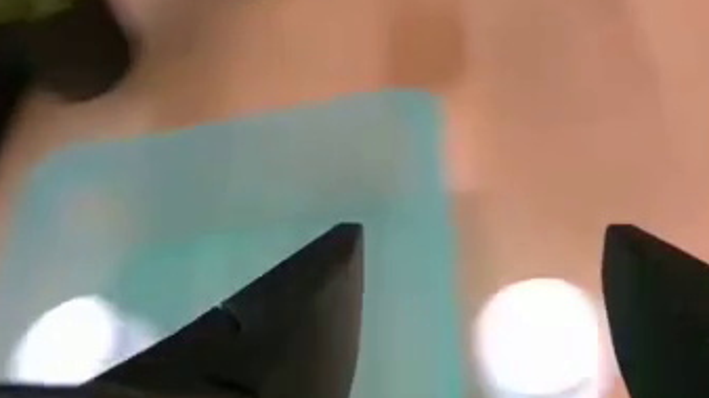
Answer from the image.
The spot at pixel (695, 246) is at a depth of 27.5 centimetres.
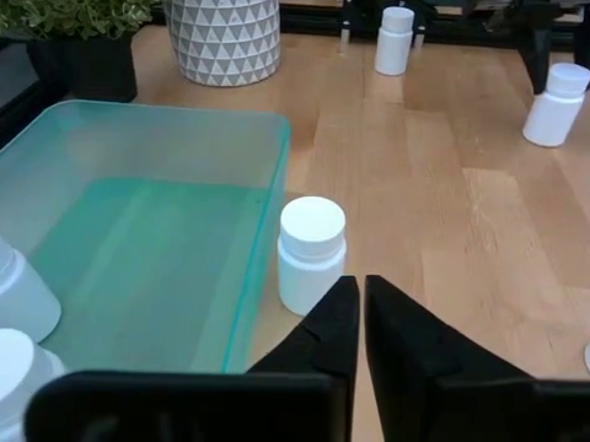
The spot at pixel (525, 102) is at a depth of 46.0 centimetres.
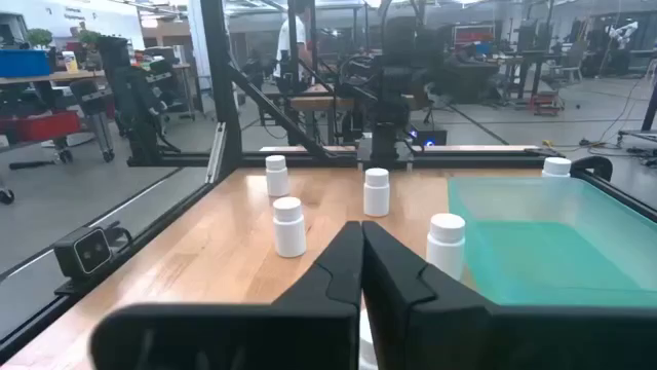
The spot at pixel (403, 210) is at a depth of 53.8 centimetres.
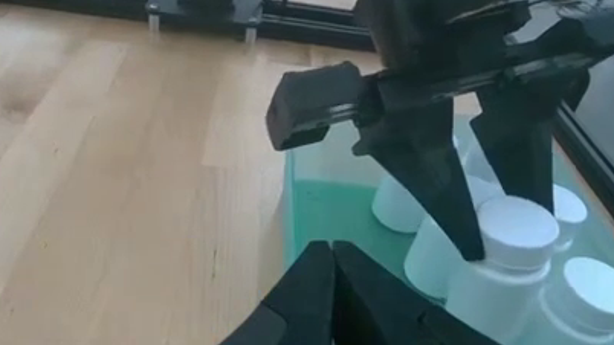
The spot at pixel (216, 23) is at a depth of 53.0 centimetres.
